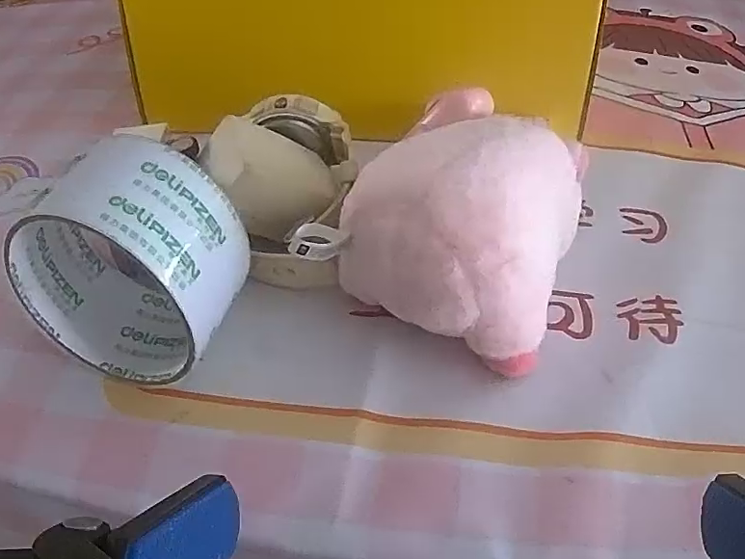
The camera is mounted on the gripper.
> If the pink plush toy were picked up and set down at the cream watch, which way would it have moved across the image: left or right?
left
> If someone slid the cream watch over to the open yellow cardboard box at (x=361, y=26), would it travel up or down in the frame?
up
> In camera-relative terms, what left/right, up/down and forward/back movement carries the pink plush toy at (x=467, y=238) to the position of the open yellow cardboard box at (x=361, y=26)? Use cm. A rough figure will do.
5 to the left, 11 up, 9 forward
> Is the width of the pink plush toy larger than 14 centimetres? (yes/no)
no
